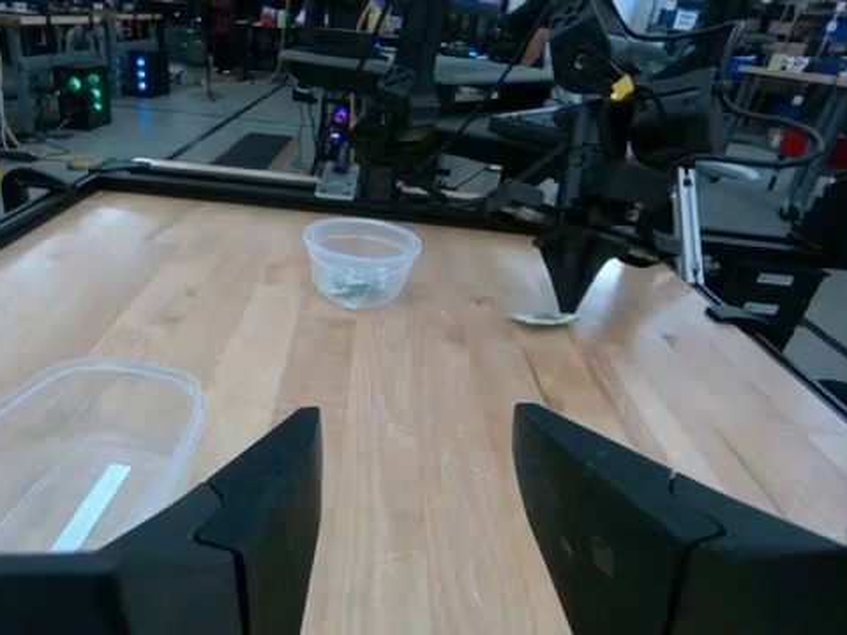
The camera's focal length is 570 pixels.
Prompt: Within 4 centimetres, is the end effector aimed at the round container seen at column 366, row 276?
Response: no

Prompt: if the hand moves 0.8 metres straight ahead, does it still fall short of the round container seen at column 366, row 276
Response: no

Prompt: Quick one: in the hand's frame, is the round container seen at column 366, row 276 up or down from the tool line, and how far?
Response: 7.6 centimetres down

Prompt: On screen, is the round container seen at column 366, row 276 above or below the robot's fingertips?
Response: above

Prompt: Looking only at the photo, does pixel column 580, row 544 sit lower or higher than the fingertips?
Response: lower

